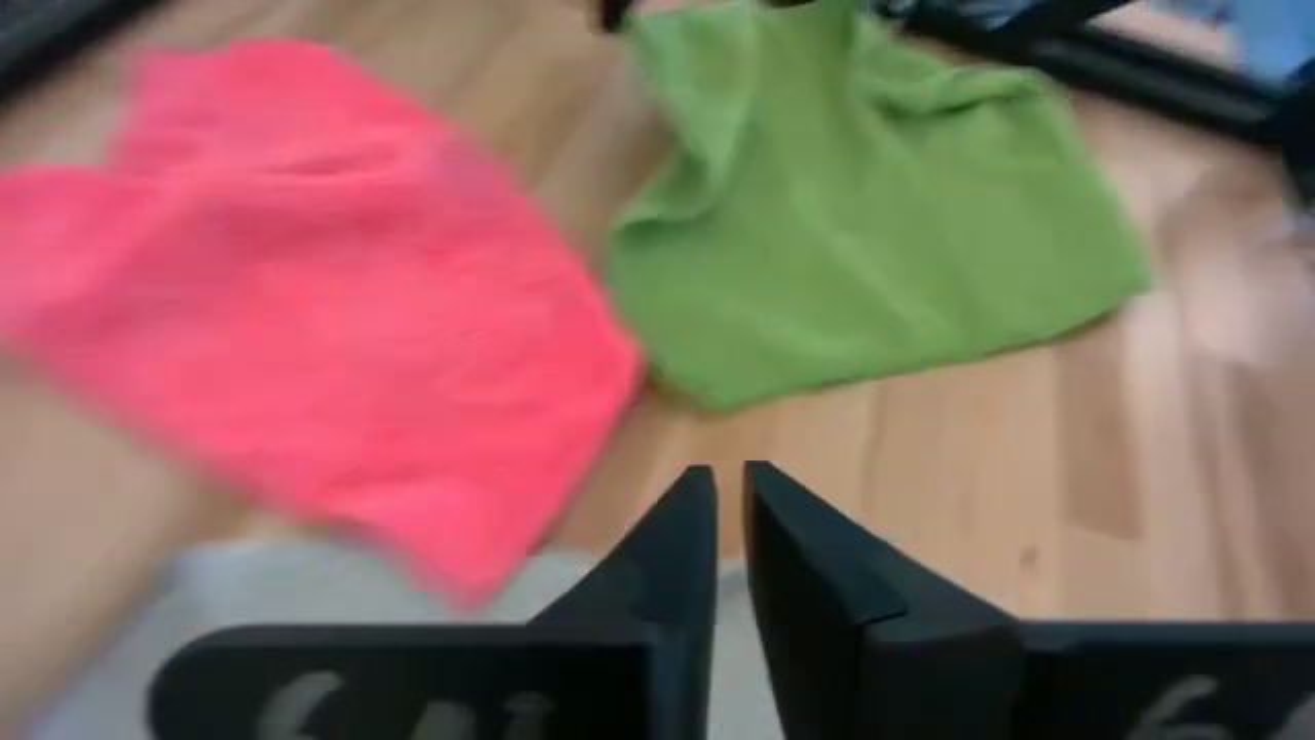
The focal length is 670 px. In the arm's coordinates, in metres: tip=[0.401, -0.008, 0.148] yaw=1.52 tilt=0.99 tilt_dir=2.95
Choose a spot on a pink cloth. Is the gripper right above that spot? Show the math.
Pink cloth: pixel (294, 286)
Going straight down, the gripper lands at: (608, 680)
Offset right in the picture ≈ -0.145 m
Offset up in the picture ≈ 0.149 m
Picture right, in the arm's axes = (cos(yaw), sin(yaw)) = (cos(1.52), sin(1.52)) = (0.051, 0.999)
Picture up, in the arm's axes = (-sin(yaw), cos(yaw)) = (-0.999, 0.051)
Move = offset right * picture right + offset up * picture up = -0.145 * (0.051, 0.999) + 0.149 * (-0.999, 0.051) = (-0.156, -0.137) m
Goal = tip + move = (0.401, -0.008) + (-0.156, -0.137) = (0.245, -0.145) m
Length of the move = sqrt((-0.156)^2 + (-0.137)^2) = 0.208 m
Lined up (within 0.02 m)? 0.208 >= 0.02, so no
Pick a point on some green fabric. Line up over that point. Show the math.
Green fabric: pixel (874, 229)
Going straight down, the gripper lands at: (608, 680)
Offset right in the picture ≈ 0.138 m
Offset up in the picture ≈ 0.241 m
Picture right, in the arm's axes = (cos(yaw), sin(yaw)) = (cos(1.52), sin(1.52)) = (0.051, 0.999)
Picture up, in the arm's axes = (-sin(yaw), cos(yaw)) = (-0.999, 0.051)
Move = offset right * picture right + offset up * picture up = 0.138 * (0.051, 0.999) + 0.241 * (-0.999, 0.051) = (-0.234, 0.150) m
Goal = tip + move = (0.401, -0.008) + (-0.234, 0.150) = (0.167, 0.142) m
Length of the move = sqrt((-0.234)^2 + 0.150^2) = 0.278 m
Already lined up (within 0.02 m)? 0.278 >= 0.02, so no
